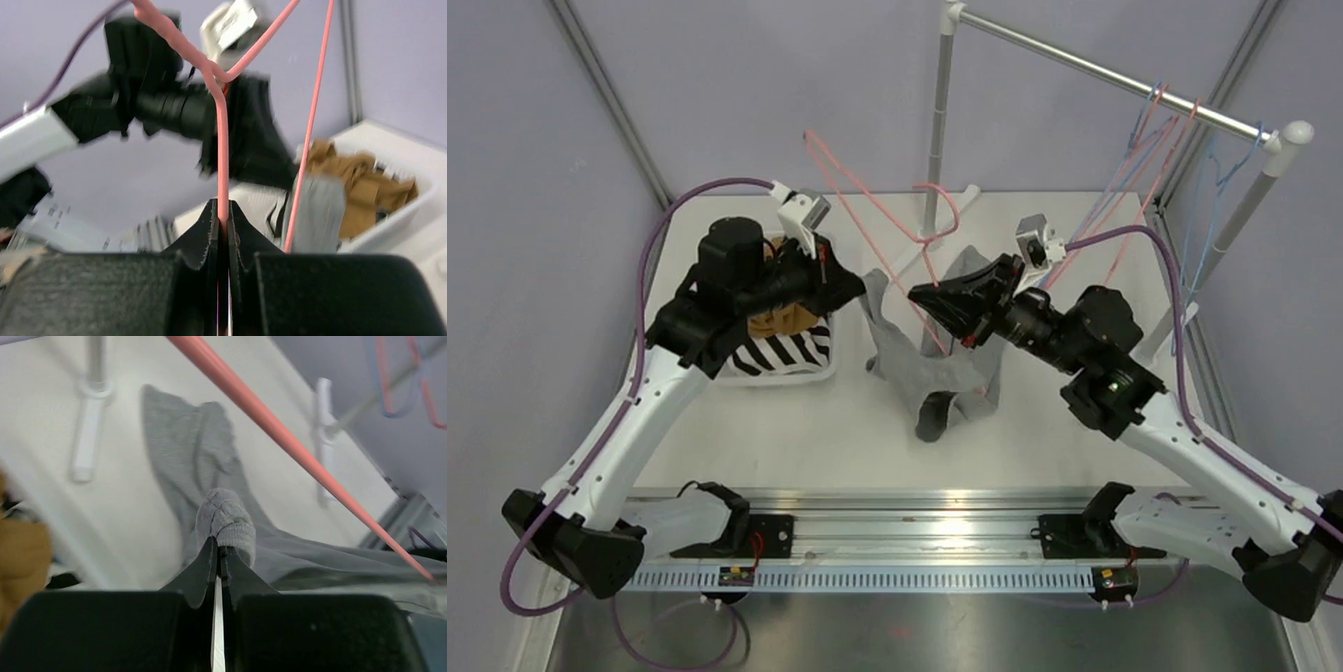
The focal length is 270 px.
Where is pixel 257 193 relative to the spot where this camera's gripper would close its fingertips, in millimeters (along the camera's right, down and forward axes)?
(77, 35, 518)

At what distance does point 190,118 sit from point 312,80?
0.675 metres

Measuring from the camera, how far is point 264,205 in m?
0.676

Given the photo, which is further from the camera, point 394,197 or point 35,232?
point 394,197

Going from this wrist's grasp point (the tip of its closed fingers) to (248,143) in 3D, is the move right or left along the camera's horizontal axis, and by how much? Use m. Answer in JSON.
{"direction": "right", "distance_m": 0.023}

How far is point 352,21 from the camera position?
761 millimetres

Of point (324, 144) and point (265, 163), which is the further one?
point (324, 144)

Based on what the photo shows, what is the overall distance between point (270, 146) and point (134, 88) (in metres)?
0.152

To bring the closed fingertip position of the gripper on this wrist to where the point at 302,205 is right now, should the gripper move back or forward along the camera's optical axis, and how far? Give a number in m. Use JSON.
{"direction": "forward", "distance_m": 0.105}

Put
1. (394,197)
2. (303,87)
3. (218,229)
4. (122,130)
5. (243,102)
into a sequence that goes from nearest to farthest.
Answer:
1. (218,229)
2. (243,102)
3. (122,130)
4. (394,197)
5. (303,87)

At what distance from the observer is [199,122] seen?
0.855ft

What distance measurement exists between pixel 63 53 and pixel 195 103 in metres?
0.497

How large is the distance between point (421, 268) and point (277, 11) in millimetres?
665

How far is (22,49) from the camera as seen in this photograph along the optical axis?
56.2 centimetres

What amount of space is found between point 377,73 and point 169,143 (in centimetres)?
62.3

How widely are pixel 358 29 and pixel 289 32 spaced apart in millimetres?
199

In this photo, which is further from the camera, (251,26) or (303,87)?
(303,87)

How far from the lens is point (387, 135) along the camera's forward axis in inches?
32.19

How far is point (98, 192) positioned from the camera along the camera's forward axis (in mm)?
757

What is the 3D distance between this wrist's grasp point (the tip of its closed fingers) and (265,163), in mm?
122

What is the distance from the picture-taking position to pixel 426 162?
685mm

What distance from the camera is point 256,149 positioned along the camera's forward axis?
0.259m

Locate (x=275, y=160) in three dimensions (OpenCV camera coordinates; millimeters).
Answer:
(46, -10, 259)

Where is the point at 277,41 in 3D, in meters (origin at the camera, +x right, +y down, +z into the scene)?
(0.139, -0.350, 0.737)

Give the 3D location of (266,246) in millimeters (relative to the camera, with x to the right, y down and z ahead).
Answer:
(13, 23, 84)

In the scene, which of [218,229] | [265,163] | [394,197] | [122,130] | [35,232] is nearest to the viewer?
[218,229]

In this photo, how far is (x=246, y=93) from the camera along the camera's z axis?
23.7cm
